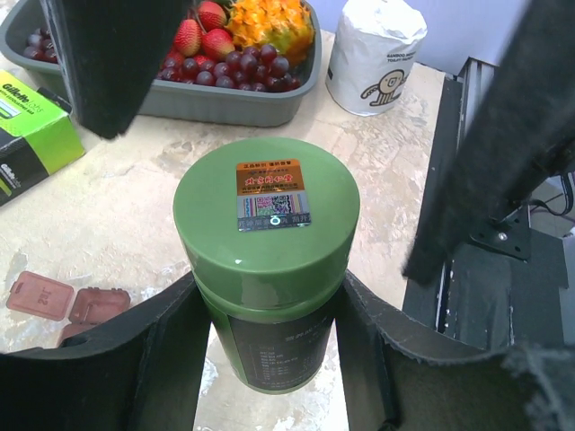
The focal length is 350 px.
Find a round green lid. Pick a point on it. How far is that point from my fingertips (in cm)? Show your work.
Where the fingertips would meet: at (273, 276), depth ≈ 14.8 cm
Round green lid: at (244, 208), depth ≈ 9.0 cm
Ahead = object depth - fingertip depth = 9.0 - 14.8 = -5.8 cm
Right of the fingertips ≈ -0.4 cm
Down from the fingertips ≈ -2.7 cm
Distance = sqrt(ahead^2 + right^2 + down^2) = sqrt((-5.8)^2 + (-0.4)^2 + (-2.7)^2) = 6.4 cm
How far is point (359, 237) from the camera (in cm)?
36.6
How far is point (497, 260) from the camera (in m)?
0.369
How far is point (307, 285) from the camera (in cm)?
8.7
